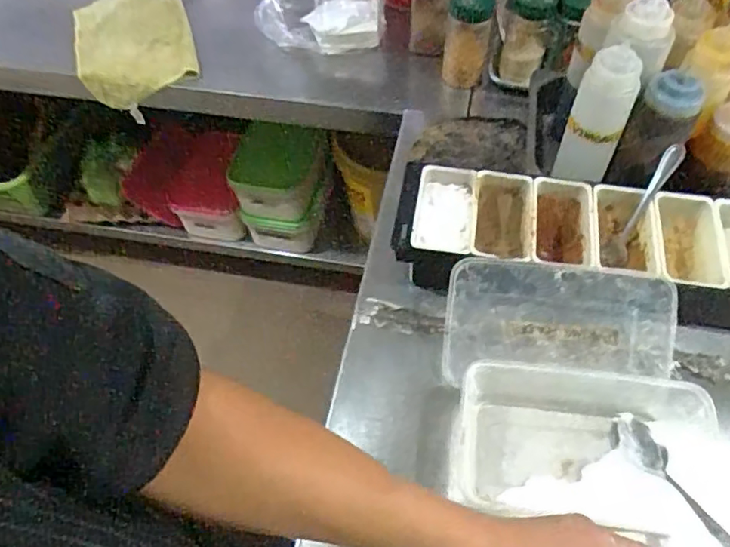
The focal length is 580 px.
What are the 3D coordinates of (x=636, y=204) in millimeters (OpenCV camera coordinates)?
(352, -89, 739)

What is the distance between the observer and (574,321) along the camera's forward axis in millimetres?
675

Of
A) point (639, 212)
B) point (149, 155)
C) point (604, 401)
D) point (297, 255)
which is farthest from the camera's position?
point (297, 255)

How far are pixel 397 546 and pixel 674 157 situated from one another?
0.576 metres

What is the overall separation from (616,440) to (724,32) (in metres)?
0.479

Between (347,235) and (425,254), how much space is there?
0.676 metres

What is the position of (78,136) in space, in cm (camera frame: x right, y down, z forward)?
(-60.9, -29.2, 126.9)

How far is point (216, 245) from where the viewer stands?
147.3 centimetres

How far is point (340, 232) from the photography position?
1362 millimetres

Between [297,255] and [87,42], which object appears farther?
[297,255]

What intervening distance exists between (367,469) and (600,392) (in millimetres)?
358

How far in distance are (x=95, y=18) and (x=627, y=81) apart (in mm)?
823

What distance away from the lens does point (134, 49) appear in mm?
962

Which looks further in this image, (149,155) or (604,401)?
(149,155)

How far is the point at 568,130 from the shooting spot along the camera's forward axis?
719 millimetres

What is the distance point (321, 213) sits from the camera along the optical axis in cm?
131.2

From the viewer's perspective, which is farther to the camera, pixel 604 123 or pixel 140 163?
pixel 140 163

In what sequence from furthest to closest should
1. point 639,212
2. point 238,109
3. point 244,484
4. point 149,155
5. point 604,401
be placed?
point 149,155 → point 238,109 → point 639,212 → point 604,401 → point 244,484

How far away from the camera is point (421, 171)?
2.466ft

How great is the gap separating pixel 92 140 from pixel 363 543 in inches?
45.74

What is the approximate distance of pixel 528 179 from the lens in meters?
0.733

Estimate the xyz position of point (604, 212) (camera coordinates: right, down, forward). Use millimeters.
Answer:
(317, -81, 756)

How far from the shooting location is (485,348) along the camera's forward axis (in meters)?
0.685
